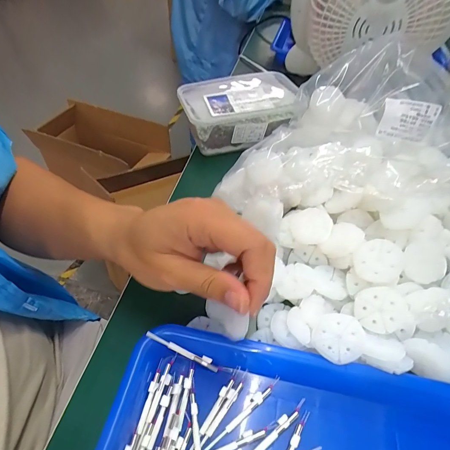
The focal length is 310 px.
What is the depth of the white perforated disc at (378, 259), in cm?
26.8
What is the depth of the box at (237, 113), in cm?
46.6
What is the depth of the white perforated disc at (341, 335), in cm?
24.4
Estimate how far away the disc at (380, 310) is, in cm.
26.2
